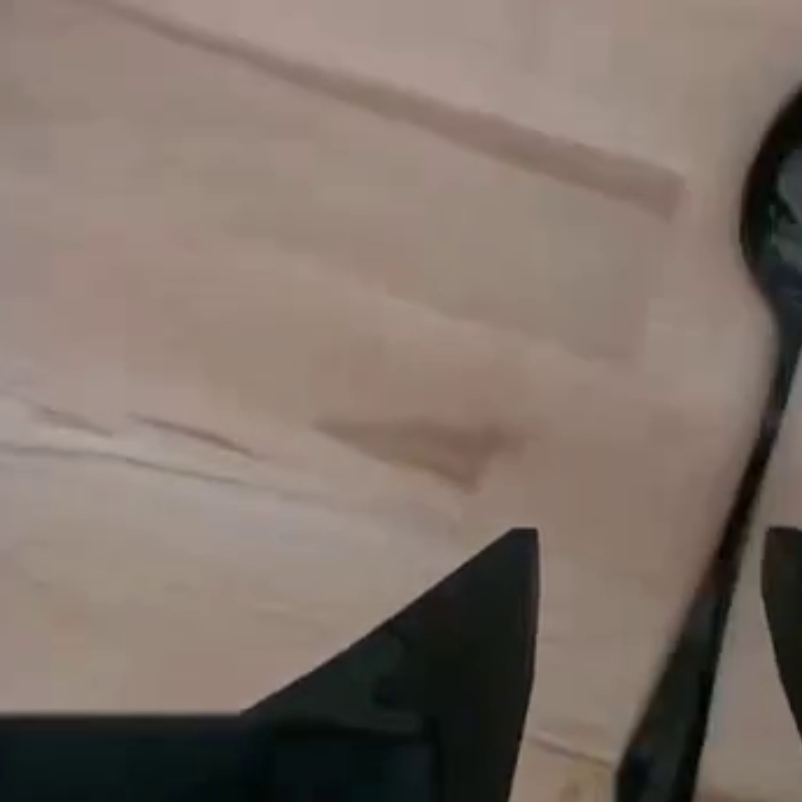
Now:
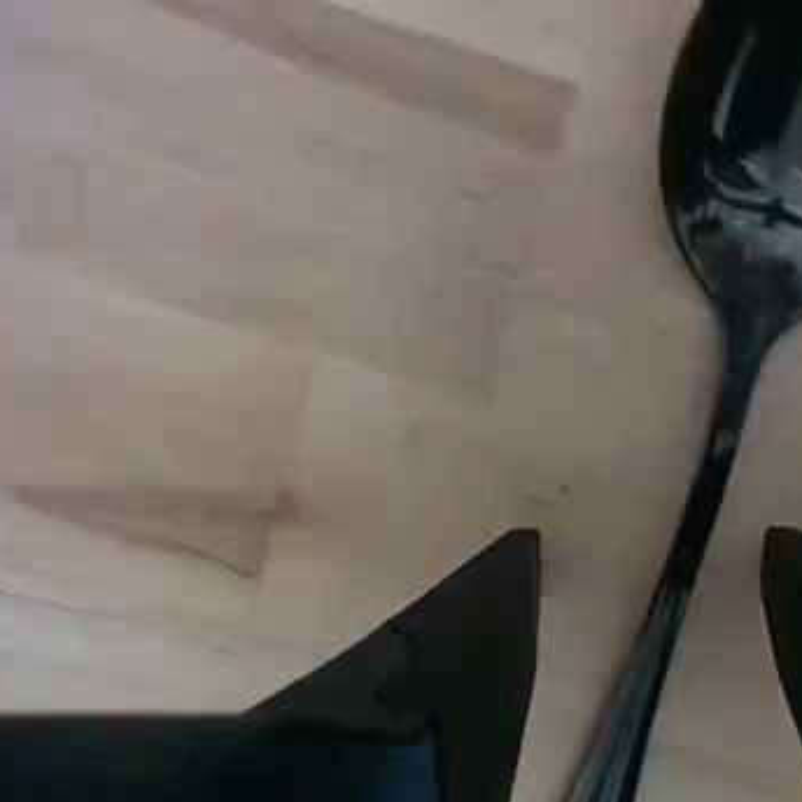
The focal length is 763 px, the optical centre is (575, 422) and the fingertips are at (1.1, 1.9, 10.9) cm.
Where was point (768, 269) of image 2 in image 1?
out of view
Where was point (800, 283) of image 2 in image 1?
out of view
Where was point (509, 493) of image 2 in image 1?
[641, 432]
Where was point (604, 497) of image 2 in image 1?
[703, 437]
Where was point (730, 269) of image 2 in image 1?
[783, 284]
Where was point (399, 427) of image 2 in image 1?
[573, 386]
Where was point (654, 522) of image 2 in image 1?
[732, 458]
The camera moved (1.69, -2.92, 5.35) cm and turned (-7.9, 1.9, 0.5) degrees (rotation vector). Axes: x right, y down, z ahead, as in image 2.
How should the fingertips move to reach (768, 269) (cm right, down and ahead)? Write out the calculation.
In image 1: out of view, so can't triangulate
Depth: about 8.9 cm
Right of the camera = (x - centre x) * depth / focal length = (768 - 575) * 8.9 / 763 = 2.3 cm
Down from the camera = (y - centre y) * depth / focal length = (269 - 422) * 8.9 / 763 = -1.8 cm
Offset = (right, down, depth) - fingertips = (2.3, -1.8, 8.9) - (1.1, 1.9, 10.9) = (1.2, -3.7, -2.0) cm
If I closed now, would that point be between the fingertips? no
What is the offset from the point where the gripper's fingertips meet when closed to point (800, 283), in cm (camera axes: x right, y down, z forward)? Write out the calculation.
In image 1: out of view, so can't triangulate
Depth: about 9.0 cm
Right of the camera = (x - centre x) * depth / focal length = (800 - 575) * 9.0 / 763 = 2.7 cm
Down from the camera = (y - centre y) * depth / focal length = (283 - 422) * 9.0 / 763 = -1.6 cm
Offset = (right, down, depth) - fingertips = (2.7, -1.6, 9.0) - (1.1, 1.9, 10.9) = (1.6, -3.5, -1.9) cm
If I closed now, would that point be between the fingertips? no
